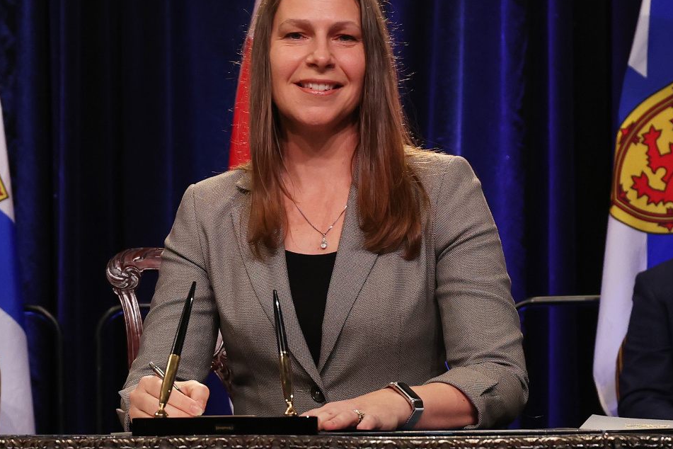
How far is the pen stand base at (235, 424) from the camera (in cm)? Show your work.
Edge pixels: (130, 426), (317, 425)
Actual size across the view ≈ 18.9 cm
Size in pixels = √((317 − 130)² + (426 − 425)²) = 187 px
Focal length ≈ 1600 px
Depth = focal length × actual size ÷ size in pixels = 1600 × 18.9 ÷ 187 = 161.7 cm
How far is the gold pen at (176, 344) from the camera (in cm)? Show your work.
Edge pixels: (192, 282), (161, 417)
Actual size across the view ≈ 17.2 cm
Size in pixels = √((192 − 161)² + (417 − 282)²) = 139 px
Depth = focal length × actual size ÷ size in pixels = 1600 × 17.2 ÷ 139 = 198.0 cm
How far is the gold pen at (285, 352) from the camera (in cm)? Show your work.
Edge pixels: (274, 289), (291, 415)
Actual size across the view ≈ 15.7 cm
Size in pixels = √((291 − 274)² + (415 − 289)²) = 127 px
Depth = focal length × actual size ÷ size in pixels = 1600 × 15.7 ÷ 127 = 197.8 cm
